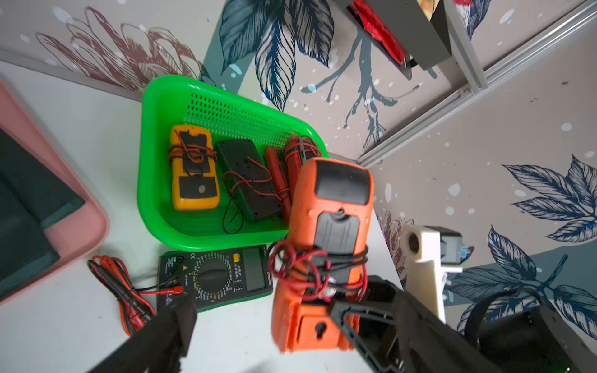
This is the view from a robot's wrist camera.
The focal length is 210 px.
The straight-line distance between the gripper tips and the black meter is 26.0 cm.
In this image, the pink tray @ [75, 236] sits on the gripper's left.
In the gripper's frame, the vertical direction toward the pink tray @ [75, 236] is down.
